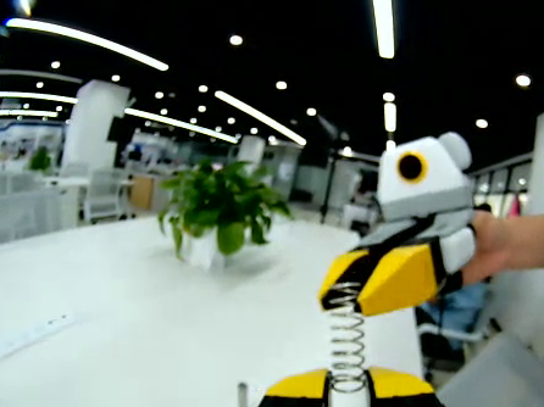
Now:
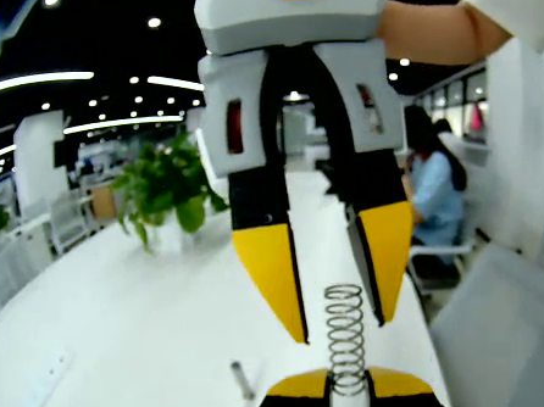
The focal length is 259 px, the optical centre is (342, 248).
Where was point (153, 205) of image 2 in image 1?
[197, 217]
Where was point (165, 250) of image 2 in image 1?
[194, 261]
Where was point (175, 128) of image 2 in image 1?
[227, 148]
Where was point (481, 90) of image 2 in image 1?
[524, 181]
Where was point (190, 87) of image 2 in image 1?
[253, 114]
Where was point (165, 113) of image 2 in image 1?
[222, 131]
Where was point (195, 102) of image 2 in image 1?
[253, 131]
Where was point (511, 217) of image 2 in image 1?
[528, 312]
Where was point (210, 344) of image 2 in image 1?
[219, 361]
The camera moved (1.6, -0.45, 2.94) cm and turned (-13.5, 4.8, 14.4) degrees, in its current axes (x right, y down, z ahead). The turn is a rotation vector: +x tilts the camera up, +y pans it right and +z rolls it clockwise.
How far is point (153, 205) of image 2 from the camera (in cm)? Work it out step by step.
In image 1: (197, 217)
Lens distortion: too large to triangulate
Estimated depth: about 47.2 cm
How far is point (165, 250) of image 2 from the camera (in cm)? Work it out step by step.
In image 1: (194, 261)
Lens distortion: too large to triangulate
Estimated depth: about 56.9 cm
